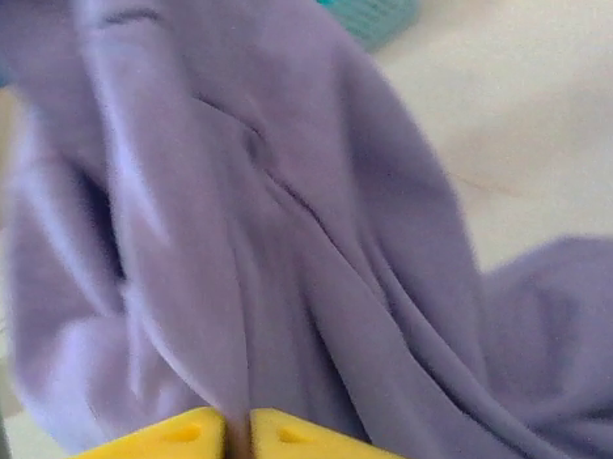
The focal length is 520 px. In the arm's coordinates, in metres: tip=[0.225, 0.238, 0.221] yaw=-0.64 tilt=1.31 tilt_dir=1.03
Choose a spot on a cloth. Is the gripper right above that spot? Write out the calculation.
Cloth: pixel (286, 294)
Spot straight below the gripper: (240, 432)
Gap right in the picture: about 0.008 m
Gap up in the picture: about 0.041 m
Picture right, in the arm's axes = (cos(yaw), sin(yaw)) = (cos(-0.64), sin(-0.64)) = (0.802, -0.597)
Picture up, in the arm's axes = (-sin(yaw), cos(yaw)) = (0.597, 0.802)
Move = gap right * picture right + gap up * picture up = 0.008 * (0.802, -0.597) + 0.041 * (0.597, 0.802) = (0.031, 0.028) m
Goal = tip + move = (0.225, 0.238) + (0.031, 0.028) = (0.256, 0.266) m
Length of the move = sqrt(0.031^2 + 0.028^2) = 0.042 m
Lined up (within 0.02 m)? 0.042 >= 0.02, so no
